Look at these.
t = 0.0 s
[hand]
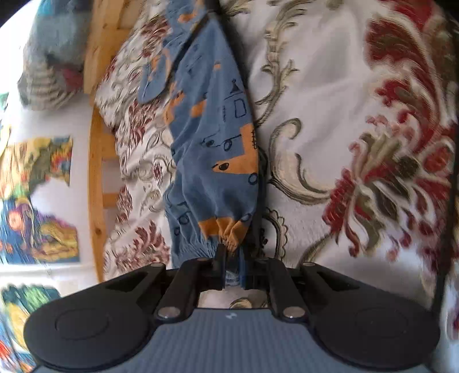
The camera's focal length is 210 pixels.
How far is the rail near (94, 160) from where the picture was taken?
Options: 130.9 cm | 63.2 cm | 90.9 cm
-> 63.2 cm
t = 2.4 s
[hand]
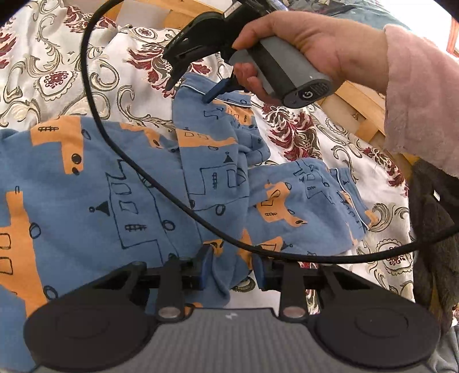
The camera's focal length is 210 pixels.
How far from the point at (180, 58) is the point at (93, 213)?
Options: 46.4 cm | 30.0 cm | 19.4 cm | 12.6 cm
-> 19.4 cm
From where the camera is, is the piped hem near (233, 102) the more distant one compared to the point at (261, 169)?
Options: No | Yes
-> Yes
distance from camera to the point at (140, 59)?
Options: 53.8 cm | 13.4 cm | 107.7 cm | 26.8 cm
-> 26.8 cm
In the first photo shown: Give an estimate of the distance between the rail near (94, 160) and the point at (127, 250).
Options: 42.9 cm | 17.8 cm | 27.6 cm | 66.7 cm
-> 42.9 cm
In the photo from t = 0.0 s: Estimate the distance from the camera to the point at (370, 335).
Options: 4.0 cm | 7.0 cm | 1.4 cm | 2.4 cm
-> 4.0 cm
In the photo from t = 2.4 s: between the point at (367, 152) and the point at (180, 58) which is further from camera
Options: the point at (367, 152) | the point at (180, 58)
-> the point at (367, 152)
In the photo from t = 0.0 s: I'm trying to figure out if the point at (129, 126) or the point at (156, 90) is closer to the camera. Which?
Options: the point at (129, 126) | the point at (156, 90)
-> the point at (156, 90)
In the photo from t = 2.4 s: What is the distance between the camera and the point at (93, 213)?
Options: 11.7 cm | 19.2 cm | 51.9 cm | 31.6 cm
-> 11.7 cm
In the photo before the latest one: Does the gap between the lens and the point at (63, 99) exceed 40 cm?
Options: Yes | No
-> Yes
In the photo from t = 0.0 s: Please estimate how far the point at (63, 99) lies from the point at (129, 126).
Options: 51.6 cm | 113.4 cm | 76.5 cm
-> 51.6 cm
